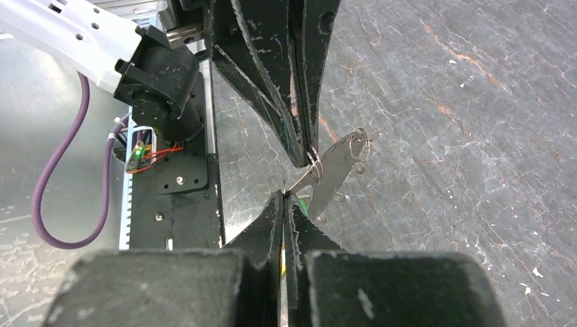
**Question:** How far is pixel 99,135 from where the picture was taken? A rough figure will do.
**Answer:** 43 cm.

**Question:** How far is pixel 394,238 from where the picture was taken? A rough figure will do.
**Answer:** 35 cm.

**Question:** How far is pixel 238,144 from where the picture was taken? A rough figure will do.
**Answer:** 42 cm.

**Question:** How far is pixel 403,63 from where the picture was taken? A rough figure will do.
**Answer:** 46 cm.

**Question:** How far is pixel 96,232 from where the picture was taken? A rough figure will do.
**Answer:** 34 cm.

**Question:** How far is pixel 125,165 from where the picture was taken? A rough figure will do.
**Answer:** 39 cm.

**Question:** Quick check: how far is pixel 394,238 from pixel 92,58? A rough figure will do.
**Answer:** 37 cm.

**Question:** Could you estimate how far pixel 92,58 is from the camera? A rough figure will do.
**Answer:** 27 cm.

